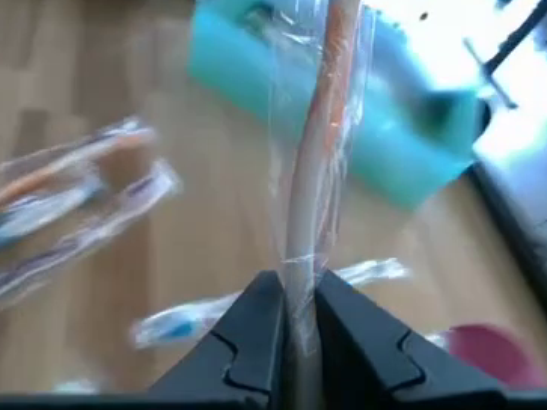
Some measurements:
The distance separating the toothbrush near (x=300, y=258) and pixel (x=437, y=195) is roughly 39.1 centimetres.
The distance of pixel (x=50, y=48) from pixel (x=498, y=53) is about 323.4 centimetres.
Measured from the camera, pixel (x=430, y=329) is 35.0 centimetres away.
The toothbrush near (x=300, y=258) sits 10.0 centimetres from the camera.
